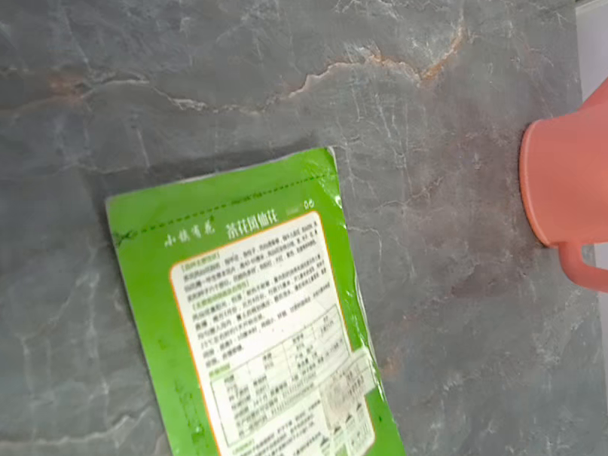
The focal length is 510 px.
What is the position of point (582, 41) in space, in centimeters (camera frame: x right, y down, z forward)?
(28.4, -17.8, 51.2)

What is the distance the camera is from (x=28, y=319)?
14.8 cm

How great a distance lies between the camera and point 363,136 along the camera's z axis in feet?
0.831

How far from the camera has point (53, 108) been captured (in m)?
0.159

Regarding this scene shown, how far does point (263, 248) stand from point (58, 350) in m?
0.080

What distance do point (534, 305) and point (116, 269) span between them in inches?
12.07

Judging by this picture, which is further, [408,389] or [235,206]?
[408,389]

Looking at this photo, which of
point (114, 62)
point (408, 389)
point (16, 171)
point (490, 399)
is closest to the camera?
point (16, 171)

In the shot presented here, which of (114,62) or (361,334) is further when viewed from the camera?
(361,334)

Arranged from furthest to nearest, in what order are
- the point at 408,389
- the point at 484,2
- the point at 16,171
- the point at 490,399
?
the point at 484,2 > the point at 490,399 > the point at 408,389 > the point at 16,171

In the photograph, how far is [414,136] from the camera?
28.2 centimetres

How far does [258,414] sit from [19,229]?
0.340 ft

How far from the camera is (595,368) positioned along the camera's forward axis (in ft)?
1.444

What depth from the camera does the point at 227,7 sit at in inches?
8.16

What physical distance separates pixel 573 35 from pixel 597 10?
0.053 m

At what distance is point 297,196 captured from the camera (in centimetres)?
21.6

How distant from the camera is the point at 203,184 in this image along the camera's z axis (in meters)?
0.186

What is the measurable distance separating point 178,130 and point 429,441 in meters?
0.195

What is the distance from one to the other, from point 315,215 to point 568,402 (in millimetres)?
298

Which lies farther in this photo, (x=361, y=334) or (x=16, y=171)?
(x=361, y=334)

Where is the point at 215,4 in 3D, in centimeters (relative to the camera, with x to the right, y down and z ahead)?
(-3.5, -8.3, 20.3)

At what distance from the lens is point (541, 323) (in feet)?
1.223

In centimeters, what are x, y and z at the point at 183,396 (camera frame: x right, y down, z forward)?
(-4.1, 5.4, 17.6)
